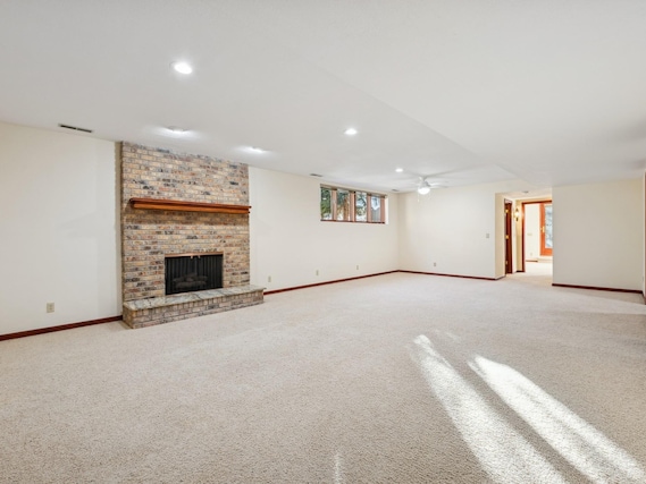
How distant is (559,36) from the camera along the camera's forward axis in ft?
6.00

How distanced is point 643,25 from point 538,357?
2.60 m

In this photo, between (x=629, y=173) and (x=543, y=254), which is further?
(x=543, y=254)

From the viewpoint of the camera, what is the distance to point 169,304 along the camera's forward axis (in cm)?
429

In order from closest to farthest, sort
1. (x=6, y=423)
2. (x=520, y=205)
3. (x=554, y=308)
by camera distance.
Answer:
(x=6, y=423), (x=554, y=308), (x=520, y=205)

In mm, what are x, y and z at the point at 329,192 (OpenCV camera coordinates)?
(151, -1221, 7995)

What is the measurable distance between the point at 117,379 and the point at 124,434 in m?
0.90

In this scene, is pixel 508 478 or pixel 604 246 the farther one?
pixel 604 246

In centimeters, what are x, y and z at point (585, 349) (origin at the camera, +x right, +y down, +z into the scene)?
(257, 106, 333)

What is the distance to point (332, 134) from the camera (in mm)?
4177

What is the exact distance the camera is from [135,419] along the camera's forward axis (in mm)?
2017

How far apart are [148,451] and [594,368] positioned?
3414 mm

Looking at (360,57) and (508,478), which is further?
(360,57)

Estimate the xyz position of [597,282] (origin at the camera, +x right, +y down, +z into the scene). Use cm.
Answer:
(562, 84, 697)

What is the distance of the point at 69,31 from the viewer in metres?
1.98

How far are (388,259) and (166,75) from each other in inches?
316

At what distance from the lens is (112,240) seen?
4.41 meters

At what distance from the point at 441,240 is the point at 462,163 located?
3561 mm

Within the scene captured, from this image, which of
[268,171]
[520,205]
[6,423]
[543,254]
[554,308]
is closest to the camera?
[6,423]

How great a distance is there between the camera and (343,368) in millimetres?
2821

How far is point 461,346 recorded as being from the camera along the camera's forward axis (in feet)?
11.2

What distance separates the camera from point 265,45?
2.19 meters

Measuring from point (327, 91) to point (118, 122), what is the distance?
250cm
